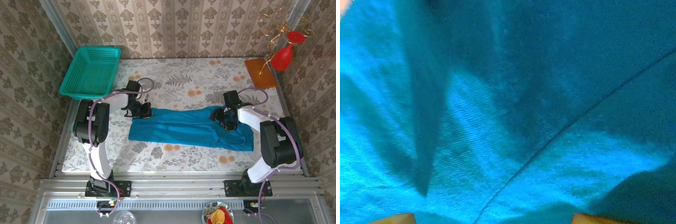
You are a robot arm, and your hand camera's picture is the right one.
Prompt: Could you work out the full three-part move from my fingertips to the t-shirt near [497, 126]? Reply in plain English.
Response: 0.0 cm to the right, 4.0 cm up and 0.9 cm forward.

